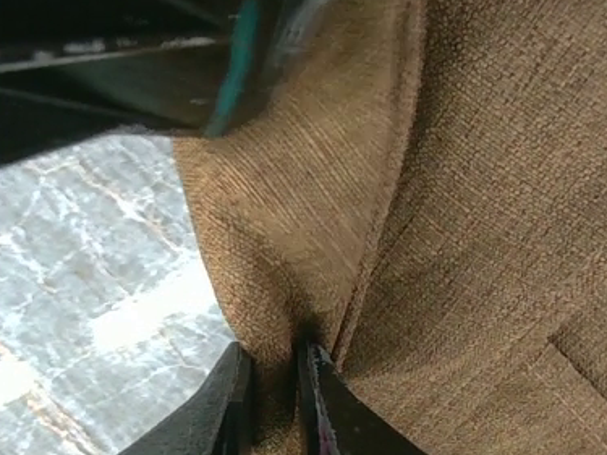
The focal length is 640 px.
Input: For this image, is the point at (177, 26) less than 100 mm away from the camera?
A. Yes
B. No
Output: A
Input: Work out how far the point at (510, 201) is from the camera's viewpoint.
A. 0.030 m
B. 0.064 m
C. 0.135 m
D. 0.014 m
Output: C
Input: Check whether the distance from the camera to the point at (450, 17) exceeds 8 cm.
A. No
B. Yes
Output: B
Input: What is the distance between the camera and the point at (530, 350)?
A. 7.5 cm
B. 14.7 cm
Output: B
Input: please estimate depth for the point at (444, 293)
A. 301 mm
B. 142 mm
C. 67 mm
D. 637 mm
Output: B
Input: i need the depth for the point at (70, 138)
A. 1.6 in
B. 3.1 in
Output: B
